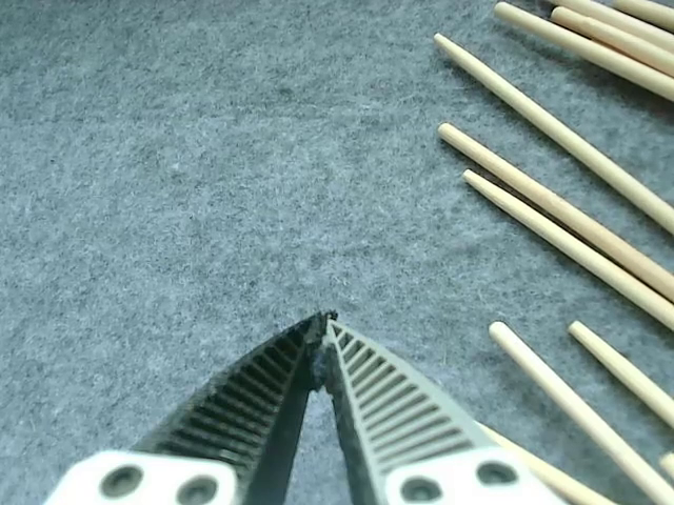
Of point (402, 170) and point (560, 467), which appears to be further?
point (402, 170)

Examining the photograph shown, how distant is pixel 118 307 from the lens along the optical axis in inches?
7.79

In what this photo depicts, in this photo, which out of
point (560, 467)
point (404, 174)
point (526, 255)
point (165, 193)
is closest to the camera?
point (560, 467)

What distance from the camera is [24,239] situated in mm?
229

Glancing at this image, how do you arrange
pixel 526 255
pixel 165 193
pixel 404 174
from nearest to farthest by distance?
pixel 526 255
pixel 404 174
pixel 165 193

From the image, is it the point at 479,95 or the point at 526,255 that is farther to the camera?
the point at 479,95

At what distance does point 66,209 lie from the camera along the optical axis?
0.226 metres

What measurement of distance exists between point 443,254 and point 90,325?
148 millimetres

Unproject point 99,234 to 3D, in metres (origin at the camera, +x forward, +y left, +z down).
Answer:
(0.215, 0.107, -0.008)

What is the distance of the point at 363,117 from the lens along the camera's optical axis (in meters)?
0.189

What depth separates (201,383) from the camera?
17.4 cm

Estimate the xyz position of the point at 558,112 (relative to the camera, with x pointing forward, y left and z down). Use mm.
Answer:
(163, -76, -48)

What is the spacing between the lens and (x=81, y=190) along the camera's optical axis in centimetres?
22.7

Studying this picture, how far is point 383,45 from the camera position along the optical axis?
7.75 inches

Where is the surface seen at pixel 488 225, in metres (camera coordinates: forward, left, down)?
(0.159, -0.050, -0.008)

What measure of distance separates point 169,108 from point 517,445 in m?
0.201

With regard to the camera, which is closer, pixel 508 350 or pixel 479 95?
pixel 508 350

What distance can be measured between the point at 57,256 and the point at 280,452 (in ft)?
0.579

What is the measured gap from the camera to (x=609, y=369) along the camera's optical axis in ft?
0.438

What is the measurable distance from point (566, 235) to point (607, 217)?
15 millimetres

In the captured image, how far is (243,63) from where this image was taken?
21.9cm

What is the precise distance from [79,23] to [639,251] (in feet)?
0.984

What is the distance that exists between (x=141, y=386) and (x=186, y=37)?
0.550ft
